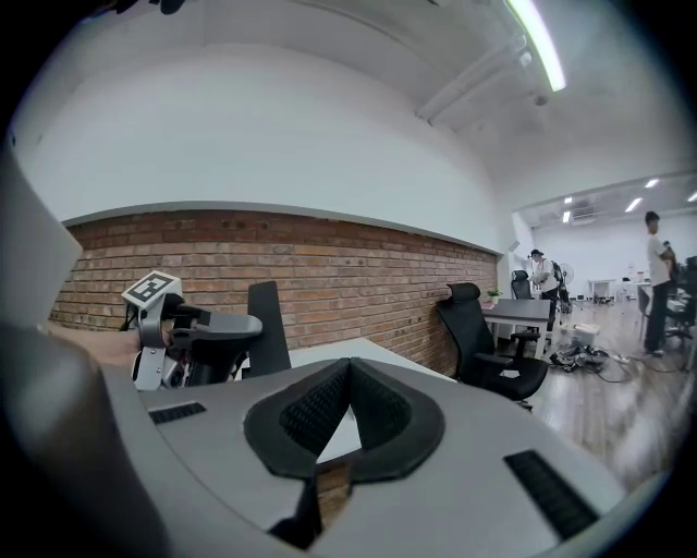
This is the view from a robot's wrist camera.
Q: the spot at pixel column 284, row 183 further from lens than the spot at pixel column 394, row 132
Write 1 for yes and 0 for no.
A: 0
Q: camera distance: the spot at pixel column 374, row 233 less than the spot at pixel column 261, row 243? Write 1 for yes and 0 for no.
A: 0
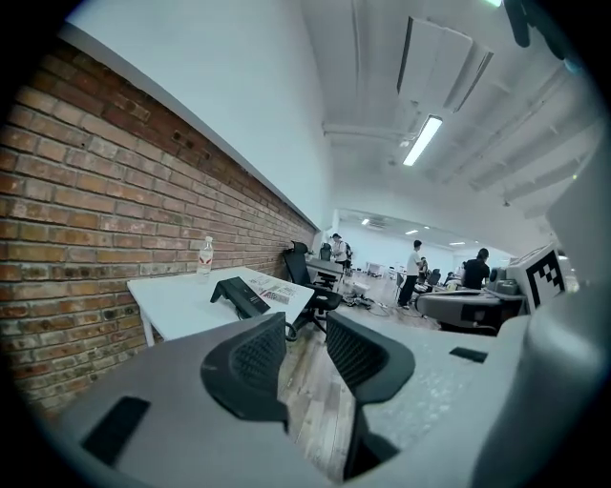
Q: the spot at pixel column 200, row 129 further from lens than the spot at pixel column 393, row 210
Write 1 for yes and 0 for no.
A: 0
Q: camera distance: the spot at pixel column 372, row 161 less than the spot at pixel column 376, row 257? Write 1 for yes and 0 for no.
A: 1
